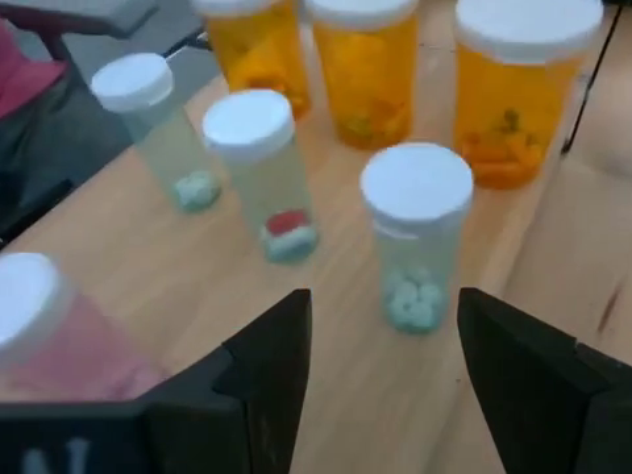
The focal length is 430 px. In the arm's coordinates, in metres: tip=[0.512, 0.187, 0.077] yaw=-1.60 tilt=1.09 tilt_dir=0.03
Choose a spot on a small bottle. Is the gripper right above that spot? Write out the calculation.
Small bottle: at (132, 86)
Where the gripper would land: (403, 367)
Error right in the picture ≈ -0.084 m
Error up in the picture ≈ 0.074 m
Picture right, in the arm's axes = (cos(yaw), sin(yaw)) = (cos(-1.60), sin(-1.60)) = (-0.029, -1.000)
Picture up, in the arm's axes = (-sin(yaw), cos(yaw)) = (1.000, -0.029)
Move = error right × picture right + error up × picture up = -0.084 × (-0.029, -1.000) + 0.074 × (1.000, -0.029) = (0.076, 0.082) m
New position = tip + move = (0.512, 0.187) + (0.076, 0.082) = (0.588, 0.269) m
Length of the move = √(0.076² + 0.082²) = 0.112 m
Lined up (within 0.02 m)? 0.112 ≥ 0.02, so no
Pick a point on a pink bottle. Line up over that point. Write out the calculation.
Pink bottle: at (23, 329)
Where the gripper would land: (403, 367)
Error right in the picture ≈ -0.079 m
Error up in the picture ≈ -0.015 m (measured in the arm's xy plane; from this camera angle, the point appears above the landing spot)
Picture right, in the arm's axes = (cos(yaw), sin(yaw)) = (cos(-1.60), sin(-1.60)) = (-0.029, -1.000)
Picture up, in the arm's axes = (-sin(yaw), cos(yaw)) = (1.000, -0.029)
Move = error right × picture right + error up × picture up = -0.079 × (-0.029, -1.000) + (-0.015) × (1.000, -0.029) = (-0.013, 0.079) m
New position = tip + move = (0.512, 0.187) + (-0.013, 0.079) = (0.499, 0.266) m
Length of the move = √((-0.013)² + 0.079²) = 0.080 m
Lined up before moving (within 0.02 m)? 0.080 ≥ 0.02, so no
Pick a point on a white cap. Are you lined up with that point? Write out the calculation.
White cap: at (523, 32)
Where the gripper would land: (403, 367)
Error right in the picture ≈ 0.045 m
Error up in the picture ≈ 0.073 m
Picture right, in the arm's axes = (cos(yaw), sin(yaw)) = (cos(-1.60), sin(-1.60)) = (-0.029, -1.000)
Picture up, in the arm's axes = (-sin(yaw), cos(yaw)) = (1.000, -0.029)
Move = error right × picture right + error up × picture up = 0.045 × (-0.029, -1.000) + 0.073 × (1.000, -0.029) = (0.072, -0.047) m
New position = tip + move = (0.512, 0.187) + (0.072, -0.047) = (0.584, 0.140) m
Length of the move = √(0.072² + (-0.047)²) = 0.086 m
Lined up (within 0.02 m)? 0.086 ≥ 0.02, so no
